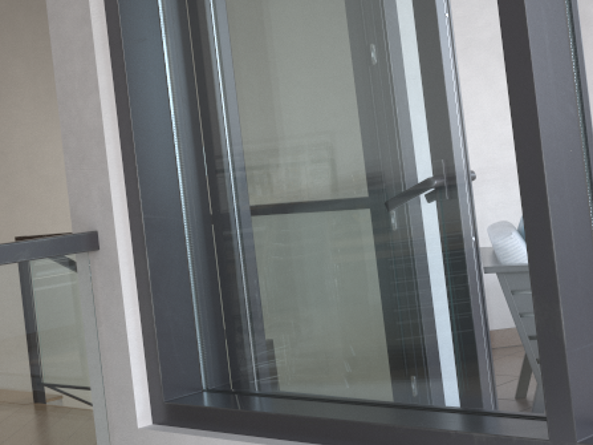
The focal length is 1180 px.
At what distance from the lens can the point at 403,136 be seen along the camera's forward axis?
2.45 m

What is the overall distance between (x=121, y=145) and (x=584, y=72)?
1314 millimetres

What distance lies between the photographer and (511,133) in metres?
2.24

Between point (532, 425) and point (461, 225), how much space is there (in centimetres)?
42

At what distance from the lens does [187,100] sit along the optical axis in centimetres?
298

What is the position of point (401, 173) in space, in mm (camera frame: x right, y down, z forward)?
(221, -104, 2470)

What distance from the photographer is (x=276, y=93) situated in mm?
2731

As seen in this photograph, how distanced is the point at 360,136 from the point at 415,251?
28 centimetres

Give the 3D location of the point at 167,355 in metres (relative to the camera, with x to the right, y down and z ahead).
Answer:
(-0.32, 0.33, 3.00)

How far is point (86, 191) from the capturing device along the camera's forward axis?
120 inches

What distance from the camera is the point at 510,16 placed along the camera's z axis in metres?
2.06

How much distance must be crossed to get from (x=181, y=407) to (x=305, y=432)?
0.45m

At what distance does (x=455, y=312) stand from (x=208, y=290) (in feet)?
2.66

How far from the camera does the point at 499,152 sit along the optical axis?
2271mm

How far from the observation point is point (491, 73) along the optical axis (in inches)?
89.1

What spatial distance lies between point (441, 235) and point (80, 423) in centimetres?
113

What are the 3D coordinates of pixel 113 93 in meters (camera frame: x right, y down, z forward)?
(-0.46, -0.33, 2.99)

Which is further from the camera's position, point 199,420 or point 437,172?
point 199,420

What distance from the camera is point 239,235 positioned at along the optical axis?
9.47ft

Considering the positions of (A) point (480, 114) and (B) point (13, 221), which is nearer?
(A) point (480, 114)

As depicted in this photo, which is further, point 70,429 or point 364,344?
point 70,429

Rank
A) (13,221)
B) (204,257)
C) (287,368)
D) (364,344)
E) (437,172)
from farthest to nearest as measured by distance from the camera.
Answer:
(13,221)
(204,257)
(287,368)
(364,344)
(437,172)

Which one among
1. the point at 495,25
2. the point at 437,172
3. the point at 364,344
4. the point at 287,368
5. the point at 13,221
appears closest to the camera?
the point at 495,25
